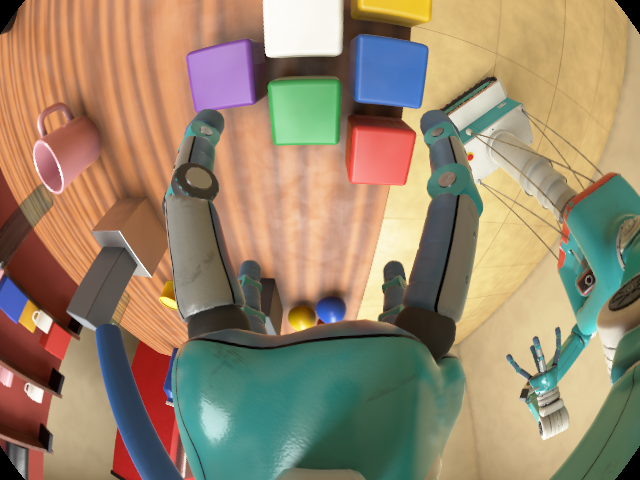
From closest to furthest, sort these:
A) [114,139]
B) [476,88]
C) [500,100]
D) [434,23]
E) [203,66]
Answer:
1. [203,66]
2. [114,139]
3. [434,23]
4. [500,100]
5. [476,88]

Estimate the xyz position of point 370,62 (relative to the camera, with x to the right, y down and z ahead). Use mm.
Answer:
(39, -136, 136)

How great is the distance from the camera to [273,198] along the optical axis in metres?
0.287

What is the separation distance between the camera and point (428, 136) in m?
0.076

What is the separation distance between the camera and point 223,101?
0.156m

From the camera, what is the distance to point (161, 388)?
116.1cm

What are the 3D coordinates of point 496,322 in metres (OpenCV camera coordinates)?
(2.479, 1.159, 2.405)

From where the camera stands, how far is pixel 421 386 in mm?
29

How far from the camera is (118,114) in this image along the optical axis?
7.20 inches

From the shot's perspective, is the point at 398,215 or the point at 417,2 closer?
the point at 417,2

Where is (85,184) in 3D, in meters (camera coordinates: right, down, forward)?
(-0.420, -0.099, 0.247)

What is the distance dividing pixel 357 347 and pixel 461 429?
4.284 m

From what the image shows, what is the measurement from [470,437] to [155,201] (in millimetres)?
4479

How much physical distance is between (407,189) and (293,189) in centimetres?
112.2

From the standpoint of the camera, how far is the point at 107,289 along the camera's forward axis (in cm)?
20.0

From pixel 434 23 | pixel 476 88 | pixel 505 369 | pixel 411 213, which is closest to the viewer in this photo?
pixel 434 23

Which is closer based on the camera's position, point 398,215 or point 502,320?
point 398,215

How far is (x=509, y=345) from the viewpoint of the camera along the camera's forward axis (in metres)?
2.043

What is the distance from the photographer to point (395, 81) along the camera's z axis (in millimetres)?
145

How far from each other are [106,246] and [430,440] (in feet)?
1.331

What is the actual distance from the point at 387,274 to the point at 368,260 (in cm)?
22.3

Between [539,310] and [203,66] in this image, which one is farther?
[539,310]

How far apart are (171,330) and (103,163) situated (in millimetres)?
661
